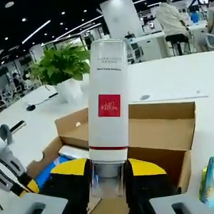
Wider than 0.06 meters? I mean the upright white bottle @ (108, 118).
no

